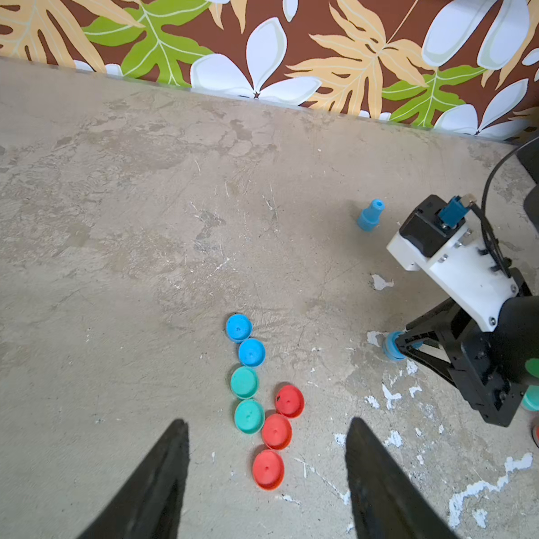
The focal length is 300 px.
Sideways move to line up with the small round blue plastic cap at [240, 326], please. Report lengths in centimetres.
3.1 centimetres left.

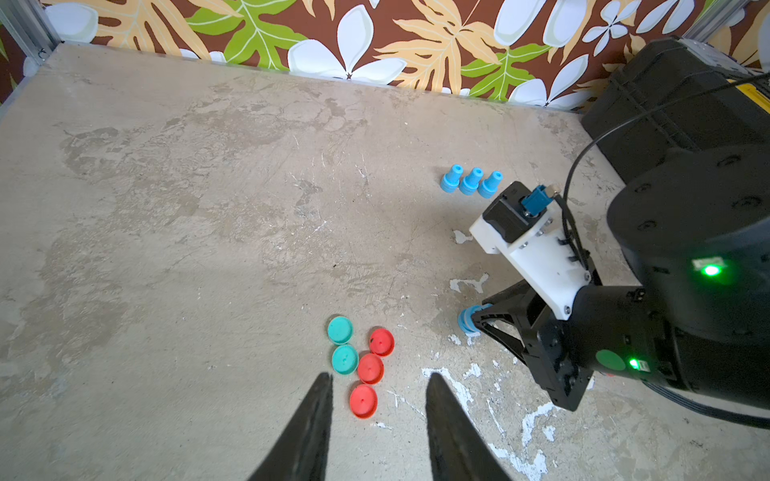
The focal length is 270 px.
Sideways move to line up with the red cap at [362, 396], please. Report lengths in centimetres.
1.8 centimetres left.

